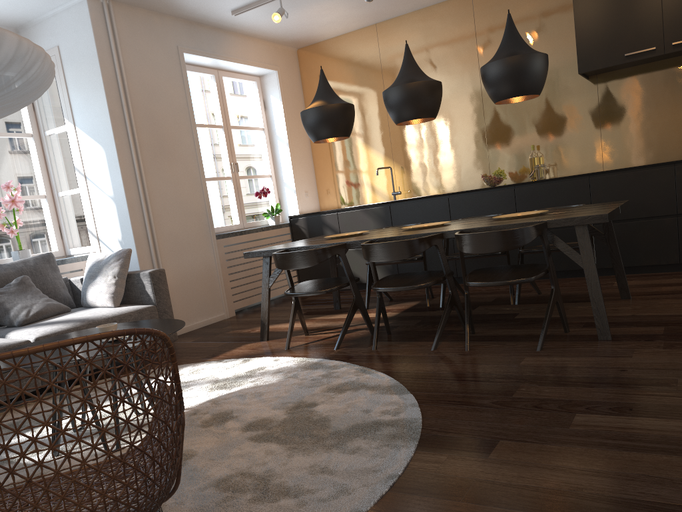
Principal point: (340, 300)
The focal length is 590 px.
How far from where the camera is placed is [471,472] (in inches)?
76.0

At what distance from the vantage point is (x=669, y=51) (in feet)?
15.4

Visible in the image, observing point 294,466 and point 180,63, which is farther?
point 180,63

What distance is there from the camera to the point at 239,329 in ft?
16.6

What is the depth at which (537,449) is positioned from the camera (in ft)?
6.64

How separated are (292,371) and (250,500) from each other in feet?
4.97

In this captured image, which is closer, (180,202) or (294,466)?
(294,466)

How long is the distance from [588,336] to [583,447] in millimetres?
1469

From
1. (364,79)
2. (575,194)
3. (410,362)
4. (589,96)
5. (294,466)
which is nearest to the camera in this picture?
(294,466)

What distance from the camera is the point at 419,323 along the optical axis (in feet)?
14.1

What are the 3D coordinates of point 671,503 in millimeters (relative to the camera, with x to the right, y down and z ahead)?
(896, 548, 1595)

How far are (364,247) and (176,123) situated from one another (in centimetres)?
270

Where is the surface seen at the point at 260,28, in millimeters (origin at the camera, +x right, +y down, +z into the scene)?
(-813, -2753, 5966)

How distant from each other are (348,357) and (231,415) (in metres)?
1.00

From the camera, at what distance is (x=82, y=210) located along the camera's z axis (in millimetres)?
47065

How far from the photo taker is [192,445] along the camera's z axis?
2.50m

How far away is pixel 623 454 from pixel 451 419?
676mm

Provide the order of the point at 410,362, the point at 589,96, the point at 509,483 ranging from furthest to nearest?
the point at 589,96 → the point at 410,362 → the point at 509,483

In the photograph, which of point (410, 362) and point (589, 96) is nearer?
point (410, 362)

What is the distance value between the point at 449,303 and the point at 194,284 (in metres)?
2.71

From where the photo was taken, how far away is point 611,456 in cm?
190

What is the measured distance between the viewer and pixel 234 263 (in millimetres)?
5858

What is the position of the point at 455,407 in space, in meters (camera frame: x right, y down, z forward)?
(0.49, 0.46, 2.53)
